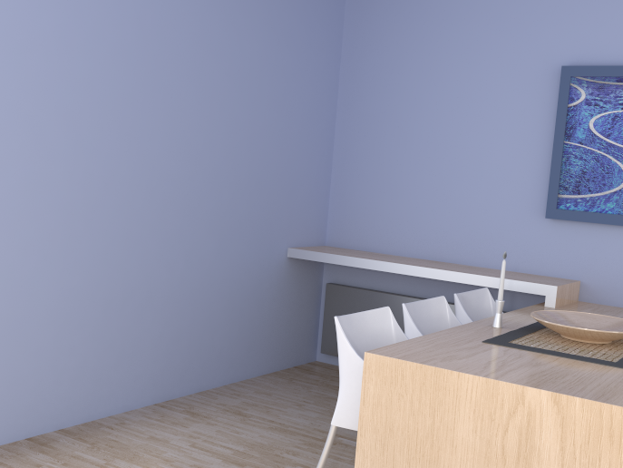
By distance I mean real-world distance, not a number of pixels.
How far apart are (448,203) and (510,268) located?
0.59 meters

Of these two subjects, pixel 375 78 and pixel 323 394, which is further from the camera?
pixel 375 78

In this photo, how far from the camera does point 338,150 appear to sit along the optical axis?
18.6 feet

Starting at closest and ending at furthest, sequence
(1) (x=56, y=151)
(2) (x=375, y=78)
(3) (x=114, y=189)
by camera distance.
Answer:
(1) (x=56, y=151) → (3) (x=114, y=189) → (2) (x=375, y=78)

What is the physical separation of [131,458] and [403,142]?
9.16 feet

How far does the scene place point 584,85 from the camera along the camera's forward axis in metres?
4.65

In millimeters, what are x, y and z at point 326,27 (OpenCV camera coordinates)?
(100, -1389, 5466)

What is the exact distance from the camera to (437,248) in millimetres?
5262

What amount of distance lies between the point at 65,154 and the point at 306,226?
2.06 metres

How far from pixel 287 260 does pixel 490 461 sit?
9.60 ft

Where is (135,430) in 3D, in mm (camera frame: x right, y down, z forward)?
(-876, 979, 4014)

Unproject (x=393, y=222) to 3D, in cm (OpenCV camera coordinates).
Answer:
(55, -8, 544)

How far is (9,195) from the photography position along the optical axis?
3.59m

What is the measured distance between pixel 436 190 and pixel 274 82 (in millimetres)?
1257

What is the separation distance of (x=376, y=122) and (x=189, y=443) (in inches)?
103

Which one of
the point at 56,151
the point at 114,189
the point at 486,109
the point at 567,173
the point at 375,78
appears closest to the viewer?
the point at 56,151

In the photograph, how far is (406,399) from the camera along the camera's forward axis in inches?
110

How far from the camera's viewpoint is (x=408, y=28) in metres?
5.36

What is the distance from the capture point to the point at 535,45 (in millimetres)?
4881

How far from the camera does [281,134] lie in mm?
5181

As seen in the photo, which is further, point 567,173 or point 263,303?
point 263,303

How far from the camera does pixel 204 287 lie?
15.5ft

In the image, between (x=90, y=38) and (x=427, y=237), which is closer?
(x=90, y=38)
